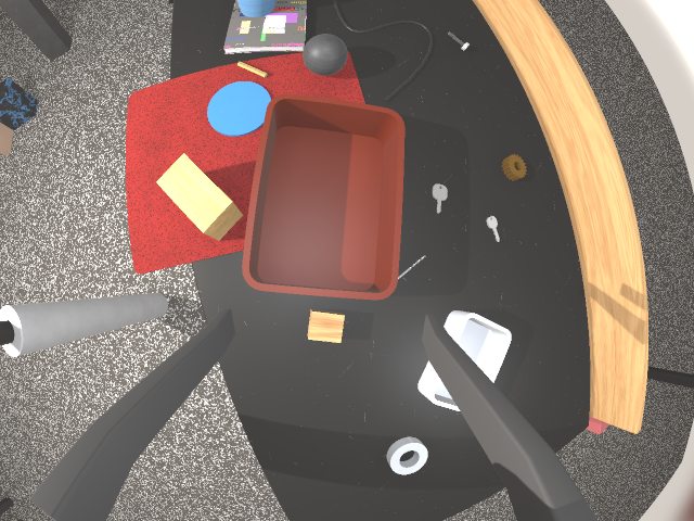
<question>Give me the depth of the key at x=439, y=194. Answer in a sentence.</question>
<answer>The distance between the lens and the key at x=439, y=194 is 425 mm.</answer>
<question>Can you tell if the coaster at x=239, y=109 is more than 270 mm away from the camera?</question>
<answer>yes</answer>
<question>Which is at less depth: the block at x=325, y=326 or pixel x=170, y=299? Answer in a sentence.</question>
<answer>In this photo, of the block at x=325, y=326 and pixel x=170, y=299, the one closer to the camera is the block at x=325, y=326.</answer>
